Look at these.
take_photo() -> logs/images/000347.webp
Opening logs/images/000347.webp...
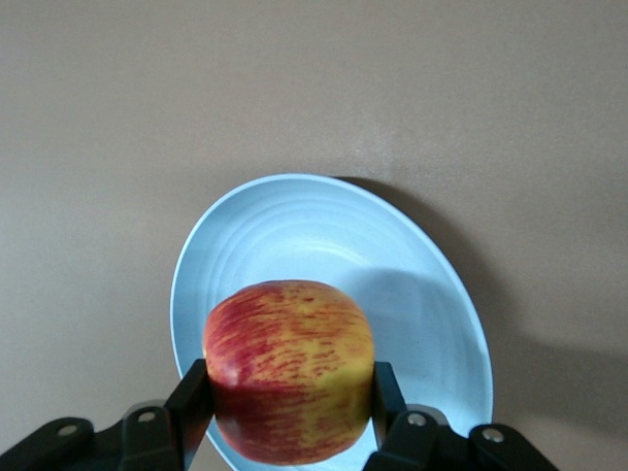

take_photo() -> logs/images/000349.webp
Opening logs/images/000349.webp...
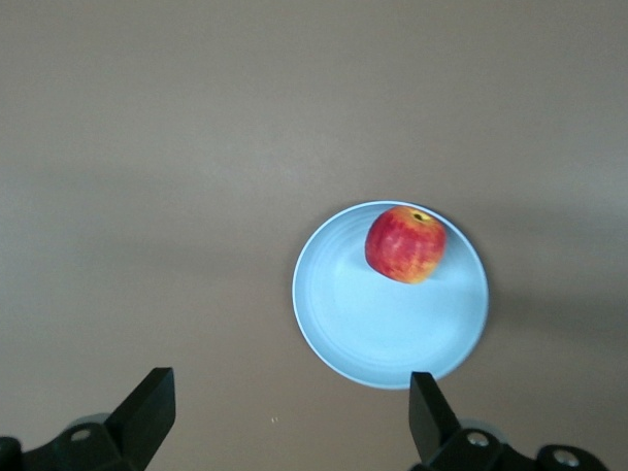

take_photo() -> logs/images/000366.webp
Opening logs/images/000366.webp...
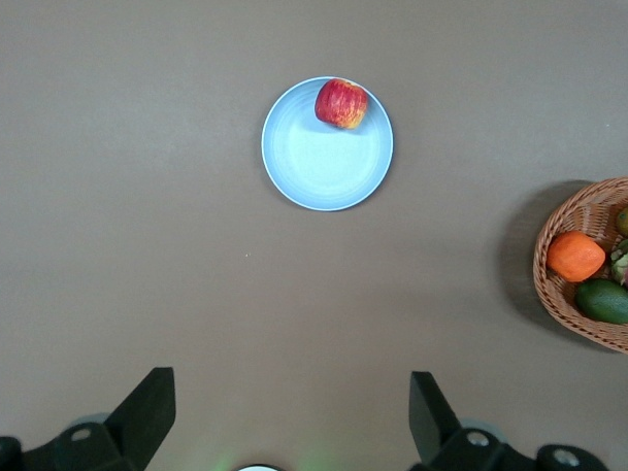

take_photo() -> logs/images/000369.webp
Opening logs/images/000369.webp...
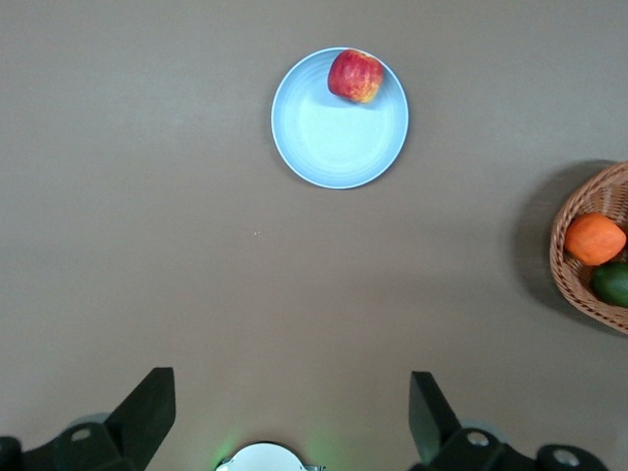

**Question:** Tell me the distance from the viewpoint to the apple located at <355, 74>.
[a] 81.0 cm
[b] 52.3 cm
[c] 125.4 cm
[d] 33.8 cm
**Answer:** b

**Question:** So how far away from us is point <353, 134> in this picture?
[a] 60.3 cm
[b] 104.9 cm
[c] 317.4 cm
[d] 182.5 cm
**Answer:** a

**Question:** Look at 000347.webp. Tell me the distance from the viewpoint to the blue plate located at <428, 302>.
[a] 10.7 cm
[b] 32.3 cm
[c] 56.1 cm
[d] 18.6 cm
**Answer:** d

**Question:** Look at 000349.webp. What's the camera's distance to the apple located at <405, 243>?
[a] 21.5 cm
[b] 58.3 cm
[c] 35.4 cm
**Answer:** c

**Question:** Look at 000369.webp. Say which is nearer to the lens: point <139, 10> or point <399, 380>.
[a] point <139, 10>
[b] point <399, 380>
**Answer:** a

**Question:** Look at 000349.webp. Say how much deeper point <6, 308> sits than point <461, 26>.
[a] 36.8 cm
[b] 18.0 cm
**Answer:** b

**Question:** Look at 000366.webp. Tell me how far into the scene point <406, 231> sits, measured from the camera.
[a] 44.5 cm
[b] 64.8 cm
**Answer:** b

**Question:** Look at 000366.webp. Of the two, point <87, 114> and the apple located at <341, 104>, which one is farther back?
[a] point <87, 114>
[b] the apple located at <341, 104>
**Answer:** a

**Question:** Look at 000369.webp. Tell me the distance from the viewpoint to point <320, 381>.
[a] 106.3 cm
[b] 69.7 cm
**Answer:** b

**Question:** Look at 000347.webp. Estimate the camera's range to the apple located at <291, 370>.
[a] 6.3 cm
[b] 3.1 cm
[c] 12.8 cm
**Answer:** c

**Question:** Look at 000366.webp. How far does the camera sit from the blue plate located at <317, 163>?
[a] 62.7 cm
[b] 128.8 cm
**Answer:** a

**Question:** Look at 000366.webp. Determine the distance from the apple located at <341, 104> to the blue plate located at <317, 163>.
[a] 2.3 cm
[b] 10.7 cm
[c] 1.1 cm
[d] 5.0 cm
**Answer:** b

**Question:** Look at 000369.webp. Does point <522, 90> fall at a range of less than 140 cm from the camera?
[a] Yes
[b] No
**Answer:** a

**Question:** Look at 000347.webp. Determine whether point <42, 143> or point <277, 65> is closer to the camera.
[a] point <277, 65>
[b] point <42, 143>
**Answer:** a

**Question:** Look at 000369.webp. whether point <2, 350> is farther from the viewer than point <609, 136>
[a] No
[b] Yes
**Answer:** b

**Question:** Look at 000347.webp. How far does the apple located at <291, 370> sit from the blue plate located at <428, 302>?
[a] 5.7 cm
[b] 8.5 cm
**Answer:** b

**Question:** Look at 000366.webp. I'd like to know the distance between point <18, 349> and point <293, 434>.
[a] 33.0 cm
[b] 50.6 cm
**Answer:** b

